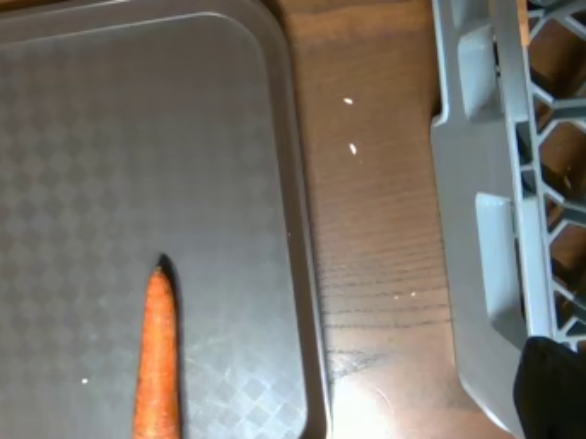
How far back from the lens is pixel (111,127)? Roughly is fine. 32 centimetres
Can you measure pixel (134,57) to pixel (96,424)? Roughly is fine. 23 centimetres
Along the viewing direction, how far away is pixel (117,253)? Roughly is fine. 33 centimetres
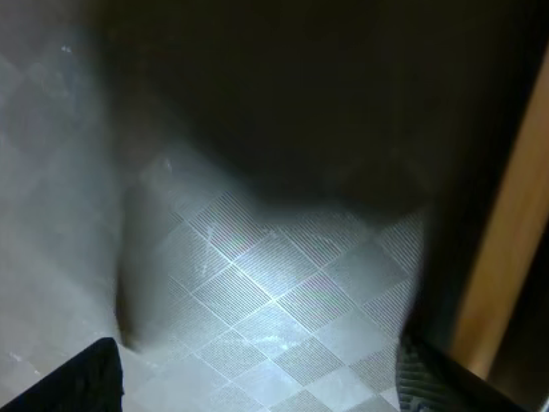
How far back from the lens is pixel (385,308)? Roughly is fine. 9 centimetres
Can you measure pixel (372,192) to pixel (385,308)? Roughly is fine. 3 centimetres
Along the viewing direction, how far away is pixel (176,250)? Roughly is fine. 9 centimetres
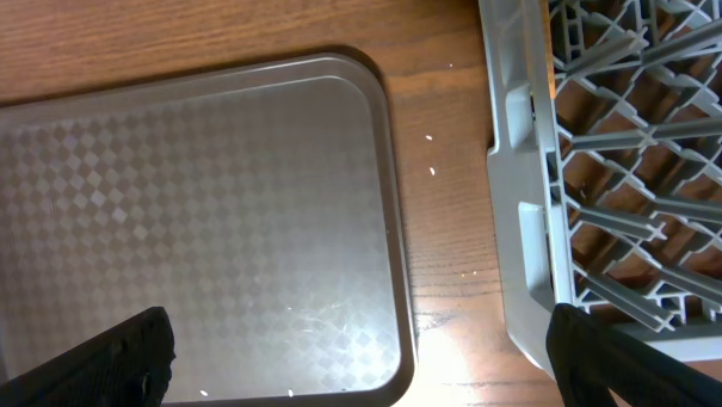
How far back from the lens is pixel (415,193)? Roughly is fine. 32 centimetres
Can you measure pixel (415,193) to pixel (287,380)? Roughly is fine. 20 centimetres
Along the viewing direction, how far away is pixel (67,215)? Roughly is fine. 35 centimetres
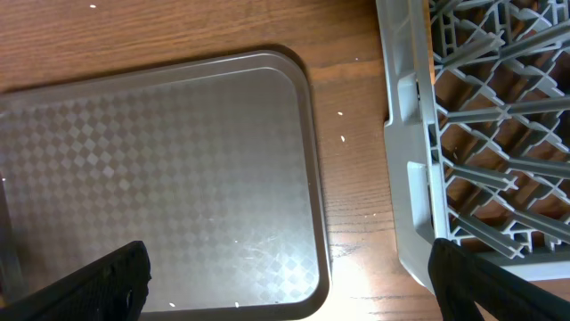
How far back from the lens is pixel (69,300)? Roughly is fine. 6 centimetres
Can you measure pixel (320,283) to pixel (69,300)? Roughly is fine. 30 centimetres
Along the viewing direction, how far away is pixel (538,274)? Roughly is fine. 28 centimetres
